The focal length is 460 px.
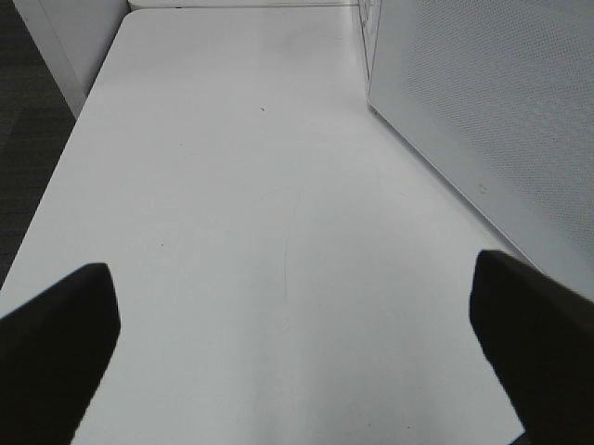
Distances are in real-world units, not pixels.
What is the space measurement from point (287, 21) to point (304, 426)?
1.769 feet

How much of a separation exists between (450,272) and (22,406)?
37.2 centimetres

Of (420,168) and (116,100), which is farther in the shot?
(116,100)

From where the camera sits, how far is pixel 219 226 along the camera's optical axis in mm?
438

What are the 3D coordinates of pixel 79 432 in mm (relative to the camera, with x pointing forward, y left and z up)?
(327, 153, -163)

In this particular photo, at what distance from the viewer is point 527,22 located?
306 mm

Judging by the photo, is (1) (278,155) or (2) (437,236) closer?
(2) (437,236)

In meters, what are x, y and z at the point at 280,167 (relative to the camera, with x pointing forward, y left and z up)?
(0.486, 0.016, 0.037)

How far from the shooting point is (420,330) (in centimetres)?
37.1

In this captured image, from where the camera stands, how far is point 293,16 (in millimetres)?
674

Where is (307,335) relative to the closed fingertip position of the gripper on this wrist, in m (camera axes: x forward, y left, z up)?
(0.249, -0.010, -0.076)

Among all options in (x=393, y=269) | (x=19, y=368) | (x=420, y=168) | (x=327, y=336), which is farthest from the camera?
(x=420, y=168)

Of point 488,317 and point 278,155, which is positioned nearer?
point 488,317

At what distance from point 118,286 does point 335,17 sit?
48.5cm

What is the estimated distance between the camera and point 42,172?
1.500m

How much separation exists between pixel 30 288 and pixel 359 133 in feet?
1.175

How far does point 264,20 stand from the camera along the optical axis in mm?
667

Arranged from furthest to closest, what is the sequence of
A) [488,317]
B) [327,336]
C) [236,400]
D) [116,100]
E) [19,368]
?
[116,100]
[327,336]
[236,400]
[488,317]
[19,368]

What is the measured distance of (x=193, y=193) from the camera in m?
0.465

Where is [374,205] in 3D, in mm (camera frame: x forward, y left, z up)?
(452, -78, -3)

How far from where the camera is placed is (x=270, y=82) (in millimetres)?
577

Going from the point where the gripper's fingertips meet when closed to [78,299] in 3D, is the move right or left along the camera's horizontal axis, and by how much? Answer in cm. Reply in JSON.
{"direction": "left", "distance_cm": 4.8}

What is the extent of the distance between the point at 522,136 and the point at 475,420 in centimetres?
20.8

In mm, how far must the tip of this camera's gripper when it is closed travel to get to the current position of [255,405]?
248

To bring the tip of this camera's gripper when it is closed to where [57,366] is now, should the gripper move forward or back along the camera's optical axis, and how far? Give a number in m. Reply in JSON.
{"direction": "back", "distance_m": 0.026}

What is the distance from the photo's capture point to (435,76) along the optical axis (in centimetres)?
40.8

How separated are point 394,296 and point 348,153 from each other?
17.3 cm
